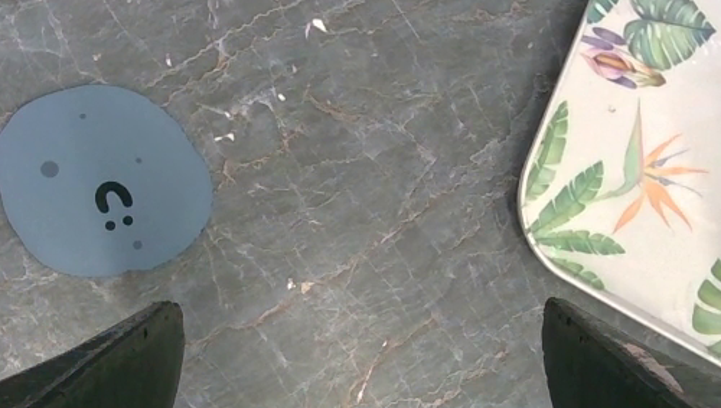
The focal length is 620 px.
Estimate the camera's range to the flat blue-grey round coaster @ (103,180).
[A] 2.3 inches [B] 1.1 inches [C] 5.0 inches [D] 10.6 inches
D
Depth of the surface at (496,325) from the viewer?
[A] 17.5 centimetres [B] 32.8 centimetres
B
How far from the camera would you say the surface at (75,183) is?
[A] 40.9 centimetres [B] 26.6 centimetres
B
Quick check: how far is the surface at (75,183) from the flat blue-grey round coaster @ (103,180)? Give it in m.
0.011 metres
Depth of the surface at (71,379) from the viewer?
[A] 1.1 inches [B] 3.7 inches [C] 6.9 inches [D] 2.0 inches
B
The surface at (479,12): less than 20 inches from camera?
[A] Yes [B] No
A
